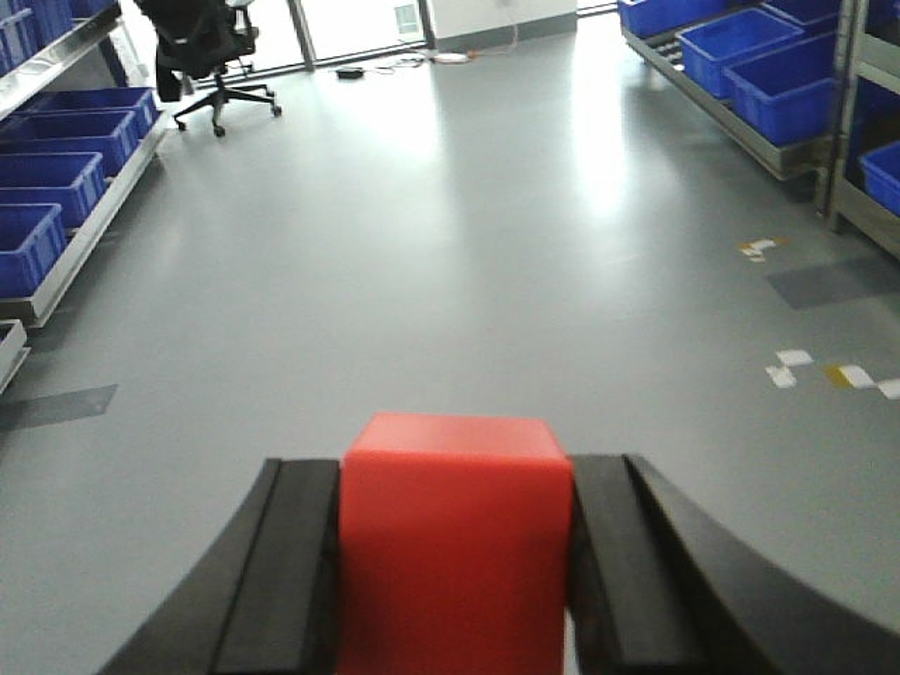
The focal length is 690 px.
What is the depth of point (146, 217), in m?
3.065
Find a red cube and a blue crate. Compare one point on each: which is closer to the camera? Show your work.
Red cube: at (457, 502), depth ~ 9.6 cm
Blue crate: at (748, 34), depth ~ 261.0 cm
Comparison: 9.6 < 261.0
Answer: red cube
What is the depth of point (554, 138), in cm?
297.3
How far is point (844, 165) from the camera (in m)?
1.899
